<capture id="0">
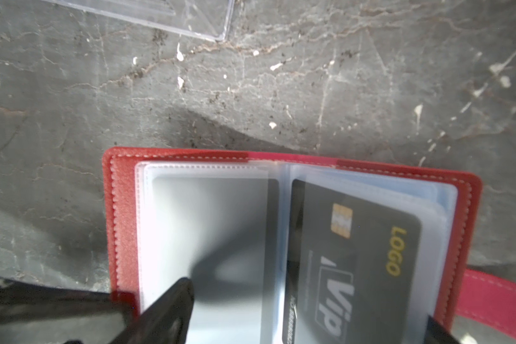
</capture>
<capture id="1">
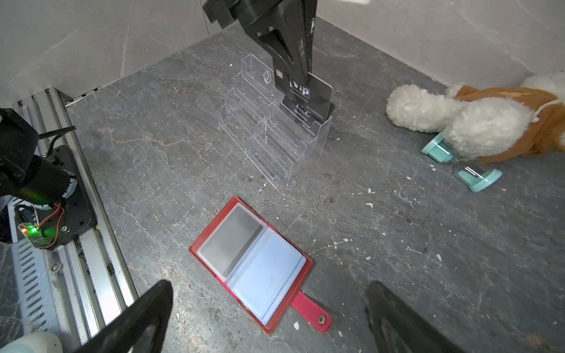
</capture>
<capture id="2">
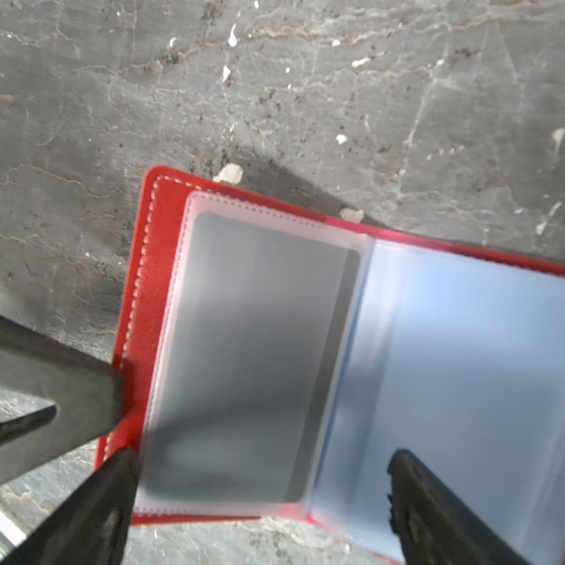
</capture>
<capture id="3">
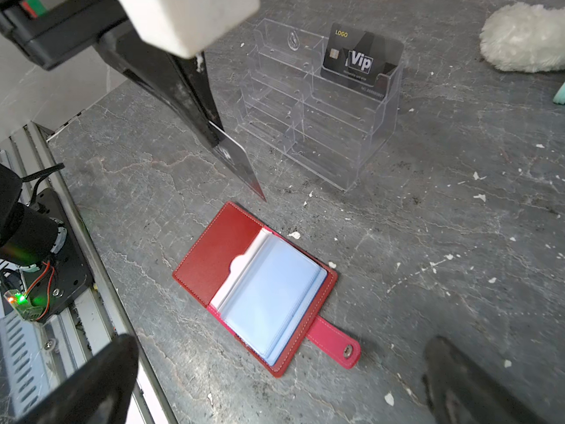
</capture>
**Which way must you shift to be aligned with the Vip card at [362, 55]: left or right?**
Should be right.

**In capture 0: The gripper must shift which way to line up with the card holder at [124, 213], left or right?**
Left, that's it.

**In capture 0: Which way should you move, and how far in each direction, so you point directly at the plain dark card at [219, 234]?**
Move 1 in to the left and 1 in up to align with the plain dark card at [219, 234].

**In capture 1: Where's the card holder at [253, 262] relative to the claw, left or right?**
left

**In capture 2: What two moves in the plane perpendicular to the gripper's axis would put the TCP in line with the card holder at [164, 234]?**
Needs 1 in to the left and 2 in up to point at the card holder at [164, 234].

